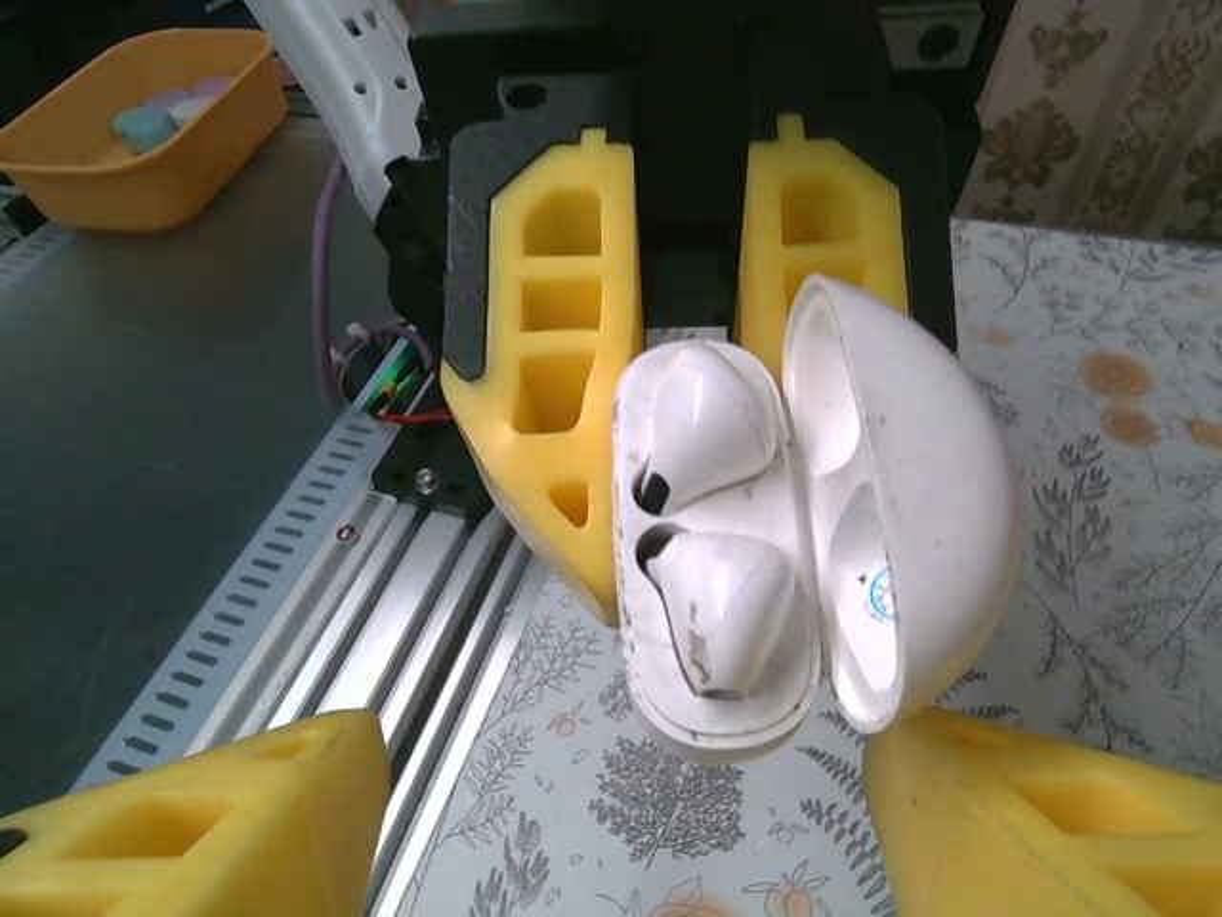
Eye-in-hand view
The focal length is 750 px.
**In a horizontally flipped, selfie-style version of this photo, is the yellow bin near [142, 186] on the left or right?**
Right

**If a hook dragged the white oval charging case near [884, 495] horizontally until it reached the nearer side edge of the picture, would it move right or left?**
Right

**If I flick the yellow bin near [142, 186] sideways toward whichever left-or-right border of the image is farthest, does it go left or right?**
Right

